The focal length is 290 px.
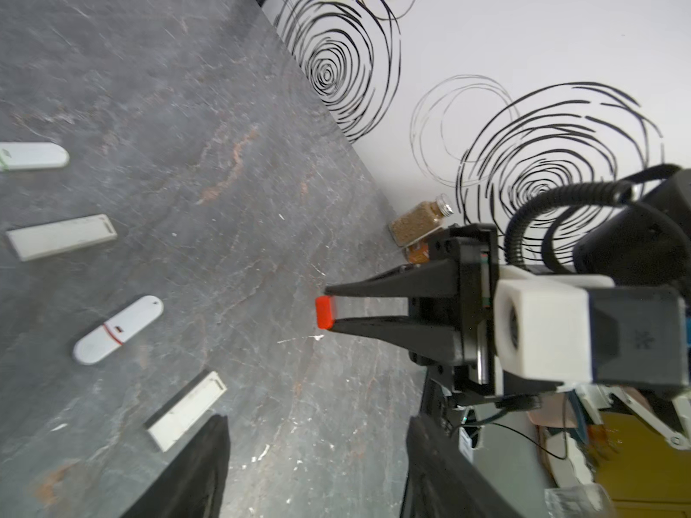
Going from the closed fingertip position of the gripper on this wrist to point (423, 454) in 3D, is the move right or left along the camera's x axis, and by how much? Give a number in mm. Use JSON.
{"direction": "right", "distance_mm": 31}

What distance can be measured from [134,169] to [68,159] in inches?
1.87

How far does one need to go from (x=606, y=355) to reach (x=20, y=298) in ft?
0.947

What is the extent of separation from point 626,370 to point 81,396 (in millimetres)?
263

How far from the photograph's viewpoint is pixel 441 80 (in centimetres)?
59.2

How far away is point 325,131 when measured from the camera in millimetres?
572

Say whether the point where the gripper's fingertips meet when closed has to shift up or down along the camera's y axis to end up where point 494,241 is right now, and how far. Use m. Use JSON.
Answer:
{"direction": "up", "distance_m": 0.061}

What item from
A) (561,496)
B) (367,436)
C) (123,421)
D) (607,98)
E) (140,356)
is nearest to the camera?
(123,421)

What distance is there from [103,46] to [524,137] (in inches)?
25.93

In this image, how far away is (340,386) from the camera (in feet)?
1.076

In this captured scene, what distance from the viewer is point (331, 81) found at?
2.159ft

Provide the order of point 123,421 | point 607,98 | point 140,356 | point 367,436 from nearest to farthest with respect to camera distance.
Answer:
point 123,421, point 140,356, point 367,436, point 607,98

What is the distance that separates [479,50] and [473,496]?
2.188ft

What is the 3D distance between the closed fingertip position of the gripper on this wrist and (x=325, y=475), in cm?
22.1

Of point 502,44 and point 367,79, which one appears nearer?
point 502,44

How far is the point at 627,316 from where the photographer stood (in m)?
0.103

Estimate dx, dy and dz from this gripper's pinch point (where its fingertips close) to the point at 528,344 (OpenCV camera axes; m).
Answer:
(0.074, -0.022, 0.017)

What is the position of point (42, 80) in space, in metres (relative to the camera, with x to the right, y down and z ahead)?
(-0.250, -0.139, 0.216)

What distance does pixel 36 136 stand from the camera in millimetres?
197

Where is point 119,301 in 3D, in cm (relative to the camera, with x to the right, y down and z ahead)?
(-16.7, 2.9, 19.8)

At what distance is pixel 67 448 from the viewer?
0.149 meters

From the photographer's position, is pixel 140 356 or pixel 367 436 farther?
pixel 367 436

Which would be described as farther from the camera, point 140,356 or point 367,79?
point 367,79

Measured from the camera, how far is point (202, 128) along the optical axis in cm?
32.9

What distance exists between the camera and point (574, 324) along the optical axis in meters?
0.106

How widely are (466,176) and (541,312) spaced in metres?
0.598

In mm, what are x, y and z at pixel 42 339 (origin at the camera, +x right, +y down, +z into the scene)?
(-185, 46, 158)
